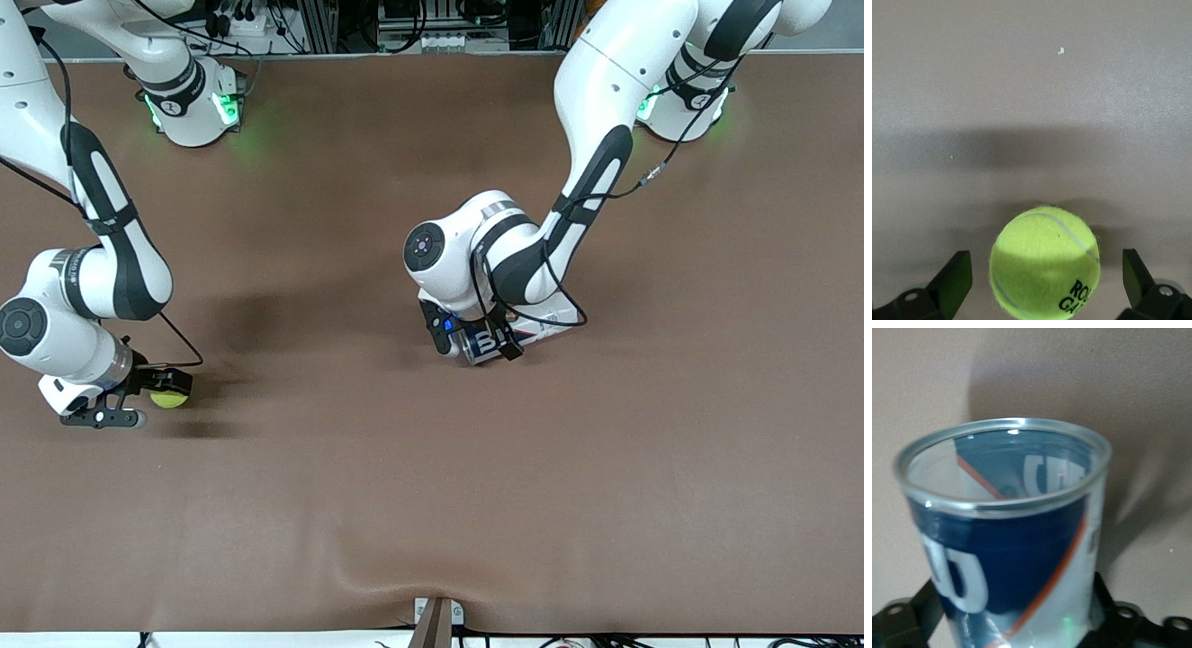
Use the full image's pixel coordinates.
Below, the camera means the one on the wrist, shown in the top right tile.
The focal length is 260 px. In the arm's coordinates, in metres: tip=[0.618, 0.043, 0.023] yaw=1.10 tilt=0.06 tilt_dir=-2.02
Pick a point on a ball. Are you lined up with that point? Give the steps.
Ball: at (1044, 262)
Where the gripper would land: (1047, 255)
Gap right in the image ≈ 0.002 m
Gap up in the image ≈ 0.011 m (measured parallel to the ground, though from here the point appears below the landing spot)
Image right, in the arm's axes = (cos(yaw), sin(yaw)) = (cos(1.10), sin(1.10)) = (0.454, 0.891)
Image up, in the arm's axes = (-sin(yaw), cos(yaw)) = (-0.891, 0.454)
Move = gap right × image right + gap up × image up = 0.002 × (0.454, 0.891) + 0.011 × (-0.891, 0.454) = (-0.009, 0.007) m
Target = tip + move = (0.618, 0.043) + (-0.009, 0.007) = (0.609, 0.050) m
Length of the move = √((-0.009)² + 0.007²) = 0.011 m
Lined up (within 0.02 m)? 0.011 < 0.02, so yes
